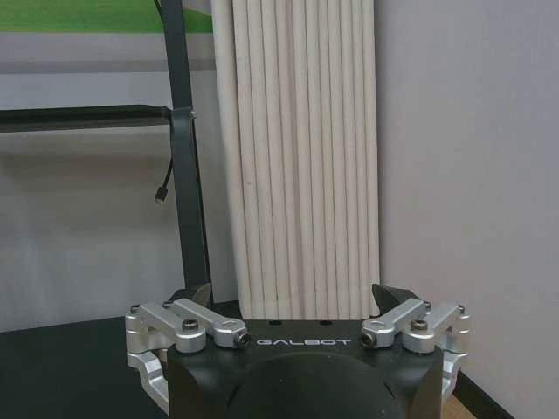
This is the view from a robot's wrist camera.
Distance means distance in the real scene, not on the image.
The spot at pixel (452,21) lies at a distance from the spot at pixel (333,298) of about 65.1 centimeters.
The depth at the spot at pixel (251,232) is 80.2 centimeters.
The distance from the camera to the spot at pixel (172,91) is 70.6 centimeters.
The spot at pixel (509,195) has a depth from the camera of 53.0 centimeters.
Looking at the spot at pixel (541,202) and the spot at pixel (312,98), the one further back is the spot at pixel (312,98).
The real-world distance between the spot at pixel (541,202) and the spot at pixel (509,195) is approximately 5.0 centimeters.
The actual distance between the spot at pixel (172,91) and the spot at pixel (312,98) is close to 30.3 centimeters.
The estimated depth of the spot at pixel (333,298) from the camera is 88.0 centimeters.
